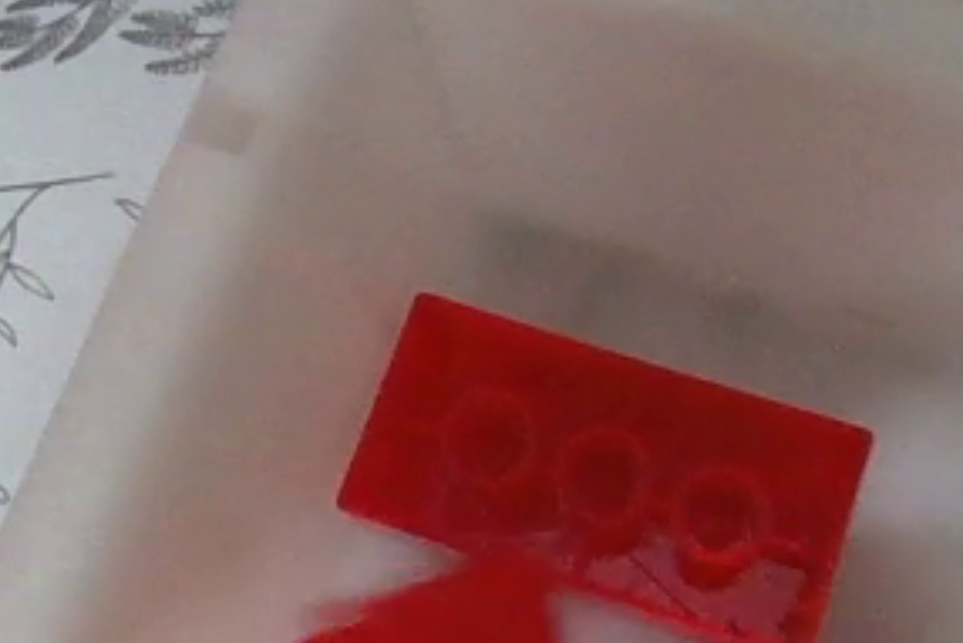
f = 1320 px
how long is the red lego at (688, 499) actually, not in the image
6.3 cm
